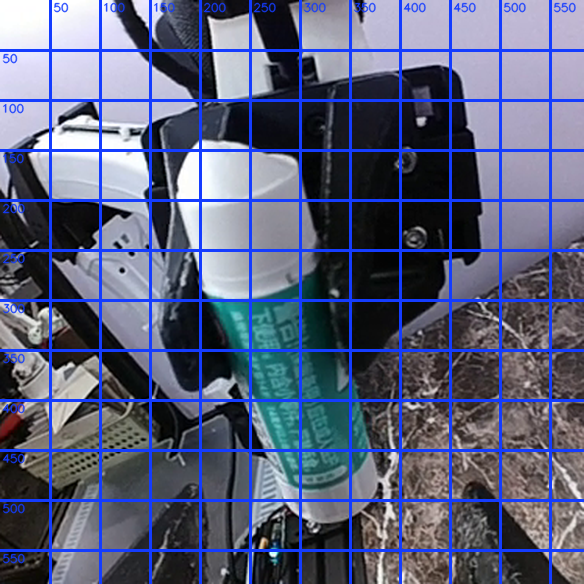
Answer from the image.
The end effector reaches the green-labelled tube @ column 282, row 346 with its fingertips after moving 0.8cm to the left, 3.2cm up and 1.0cm forward.
